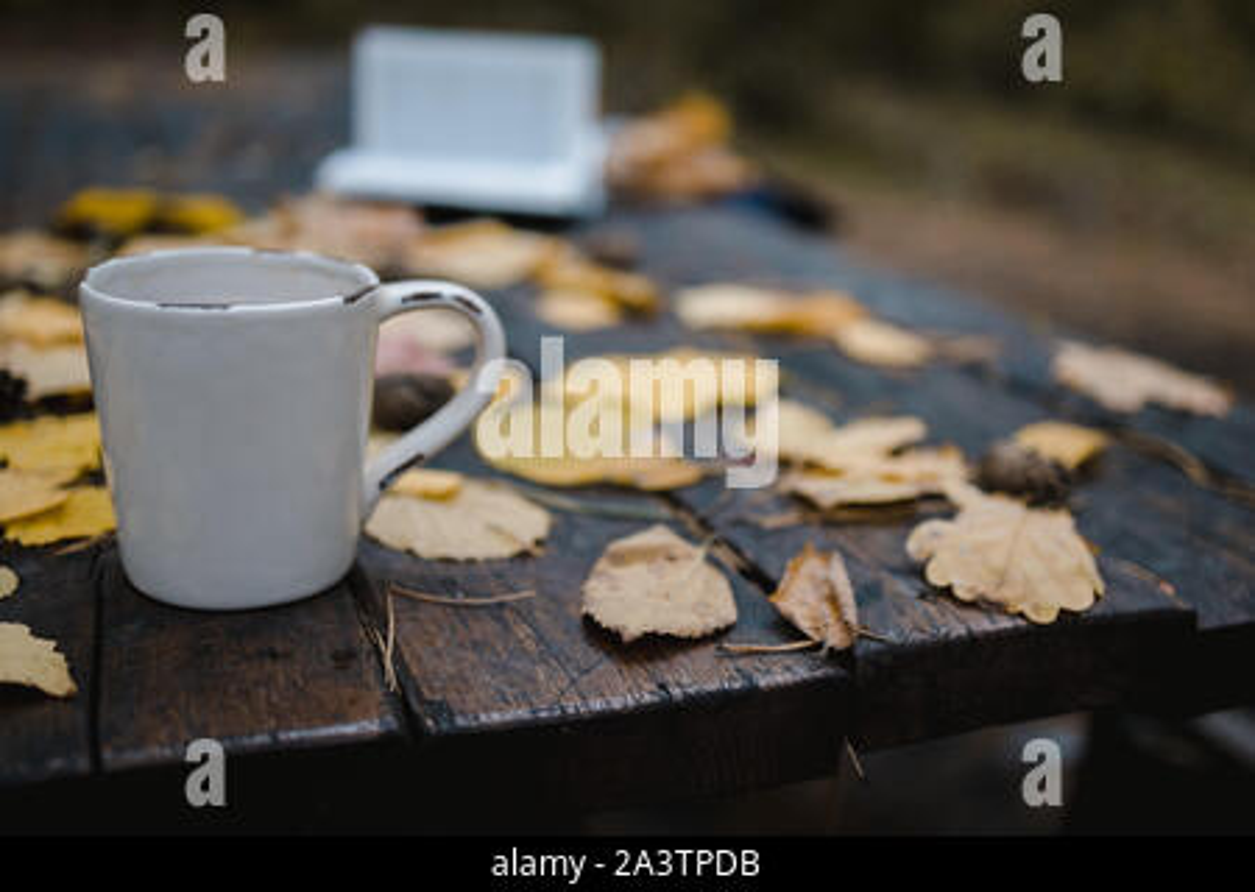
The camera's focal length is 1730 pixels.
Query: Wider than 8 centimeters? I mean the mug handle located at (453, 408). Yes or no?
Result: no
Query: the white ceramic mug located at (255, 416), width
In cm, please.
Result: approx. 9.4 centimeters
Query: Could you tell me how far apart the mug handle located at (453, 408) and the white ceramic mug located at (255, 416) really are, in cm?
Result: approx. 7.7 centimeters
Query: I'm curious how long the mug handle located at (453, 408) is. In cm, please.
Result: approx. 7.4 centimeters
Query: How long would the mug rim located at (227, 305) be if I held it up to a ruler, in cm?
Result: approx. 8.2 centimeters
